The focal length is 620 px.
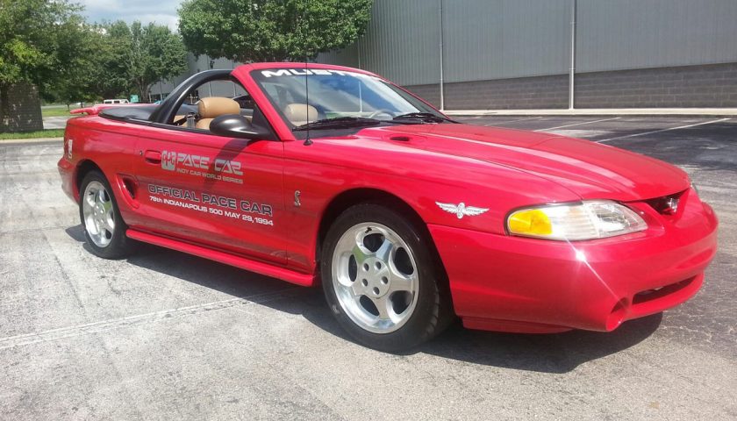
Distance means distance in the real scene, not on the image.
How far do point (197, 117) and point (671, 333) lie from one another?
3707 mm

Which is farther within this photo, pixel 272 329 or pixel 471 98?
pixel 471 98

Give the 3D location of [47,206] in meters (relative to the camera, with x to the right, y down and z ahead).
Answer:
(-4.13, -0.05, 8.02)

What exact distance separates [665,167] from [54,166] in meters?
12.6

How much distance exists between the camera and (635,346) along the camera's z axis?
3.12 meters

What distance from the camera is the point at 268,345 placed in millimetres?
3332

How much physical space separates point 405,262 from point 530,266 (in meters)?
0.73

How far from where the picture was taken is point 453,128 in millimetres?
3977

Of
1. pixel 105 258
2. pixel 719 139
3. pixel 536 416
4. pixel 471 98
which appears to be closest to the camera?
pixel 536 416

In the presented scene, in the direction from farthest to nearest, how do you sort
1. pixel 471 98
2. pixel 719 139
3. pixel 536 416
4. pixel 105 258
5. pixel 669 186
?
pixel 471 98 → pixel 719 139 → pixel 105 258 → pixel 669 186 → pixel 536 416

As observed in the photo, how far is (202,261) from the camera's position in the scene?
509 cm

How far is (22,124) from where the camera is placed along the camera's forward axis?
29.8 metres

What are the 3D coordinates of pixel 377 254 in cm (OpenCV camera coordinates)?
(5, 23, 318)

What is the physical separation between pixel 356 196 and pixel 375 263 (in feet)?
1.22

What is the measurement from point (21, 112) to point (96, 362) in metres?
31.2

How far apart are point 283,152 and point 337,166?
0.43 metres

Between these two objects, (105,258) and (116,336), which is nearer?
(116,336)

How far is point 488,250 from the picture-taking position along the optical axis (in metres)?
2.71

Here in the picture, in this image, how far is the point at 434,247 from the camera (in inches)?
116

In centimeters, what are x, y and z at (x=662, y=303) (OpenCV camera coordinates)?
(134, 42, 283)

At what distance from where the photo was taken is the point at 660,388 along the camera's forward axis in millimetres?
2691

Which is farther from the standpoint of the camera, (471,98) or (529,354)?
(471,98)

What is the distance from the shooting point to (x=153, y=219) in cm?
452
